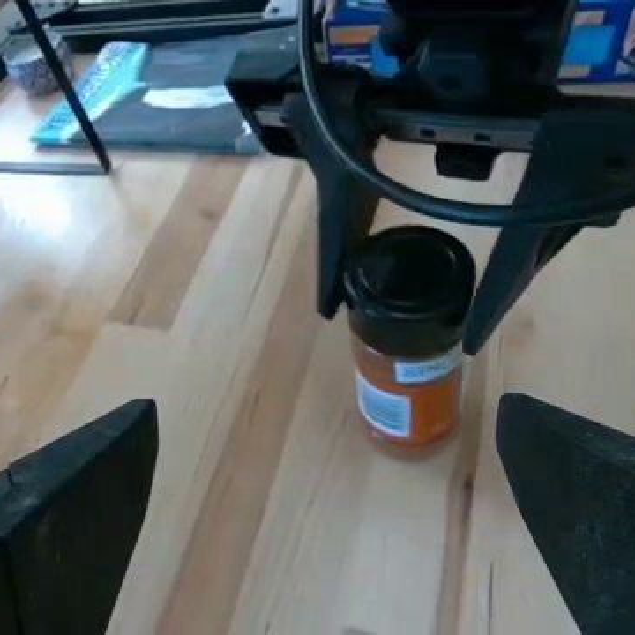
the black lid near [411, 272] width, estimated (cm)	4.1
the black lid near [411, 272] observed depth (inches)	7.6
